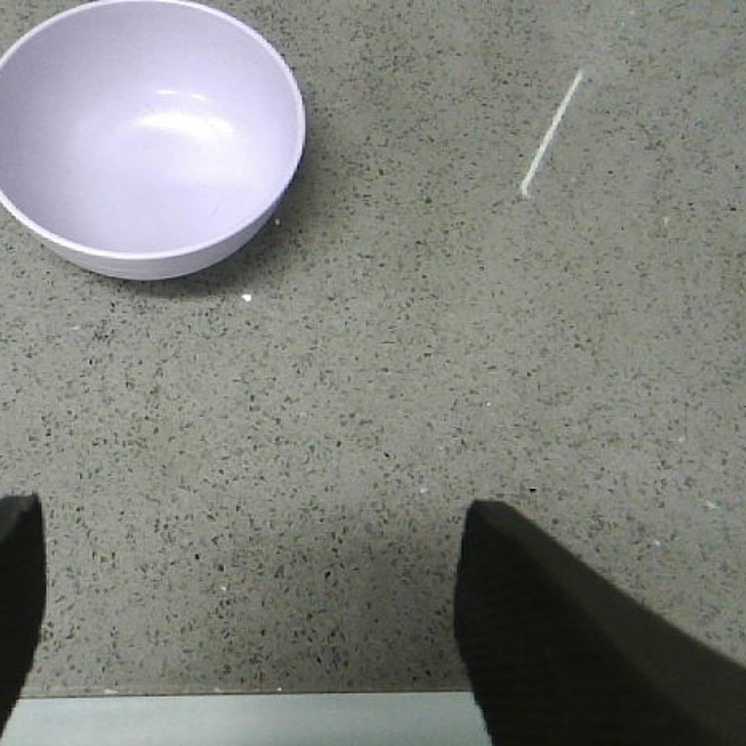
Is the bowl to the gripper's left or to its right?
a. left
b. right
a.

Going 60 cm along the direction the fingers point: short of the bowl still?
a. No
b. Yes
a.

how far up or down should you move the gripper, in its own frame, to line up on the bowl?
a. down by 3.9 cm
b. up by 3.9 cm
b.

